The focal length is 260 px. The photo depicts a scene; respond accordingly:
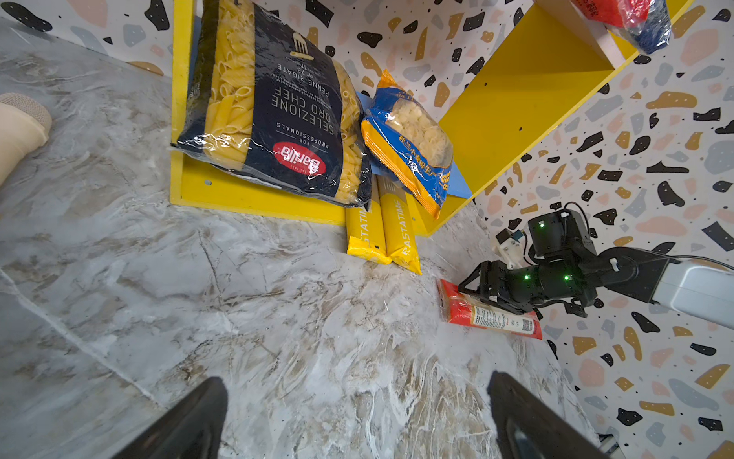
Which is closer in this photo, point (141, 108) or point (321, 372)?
point (321, 372)

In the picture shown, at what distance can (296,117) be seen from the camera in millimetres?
287

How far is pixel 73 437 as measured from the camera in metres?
0.204

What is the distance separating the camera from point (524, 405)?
0.246 feet

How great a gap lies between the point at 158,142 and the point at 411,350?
49.9cm

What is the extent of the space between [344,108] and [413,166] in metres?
0.117

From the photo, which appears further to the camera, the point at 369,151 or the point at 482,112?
the point at 482,112

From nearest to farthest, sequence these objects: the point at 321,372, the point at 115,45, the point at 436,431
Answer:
the point at 321,372, the point at 436,431, the point at 115,45

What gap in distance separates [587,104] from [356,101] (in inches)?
28.49

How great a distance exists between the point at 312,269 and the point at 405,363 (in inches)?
7.97

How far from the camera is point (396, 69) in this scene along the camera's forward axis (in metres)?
0.609

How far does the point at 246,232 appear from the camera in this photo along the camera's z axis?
0.391m

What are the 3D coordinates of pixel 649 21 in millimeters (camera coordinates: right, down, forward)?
(267, -184, 270)

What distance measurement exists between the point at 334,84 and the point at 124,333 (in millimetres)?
351

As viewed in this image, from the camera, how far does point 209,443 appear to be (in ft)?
0.260

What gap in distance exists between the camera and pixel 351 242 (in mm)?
448

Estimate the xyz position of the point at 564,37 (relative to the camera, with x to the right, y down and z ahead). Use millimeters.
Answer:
(312, -283, 444)

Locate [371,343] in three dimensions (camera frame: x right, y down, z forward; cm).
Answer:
(0.6, 16.5, 40.0)

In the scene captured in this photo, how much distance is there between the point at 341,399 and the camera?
1.096ft

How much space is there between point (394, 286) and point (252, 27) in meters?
0.408

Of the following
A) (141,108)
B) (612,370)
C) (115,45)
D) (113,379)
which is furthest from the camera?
(612,370)

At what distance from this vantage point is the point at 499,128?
52.0 centimetres

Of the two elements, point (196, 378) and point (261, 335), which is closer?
point (196, 378)
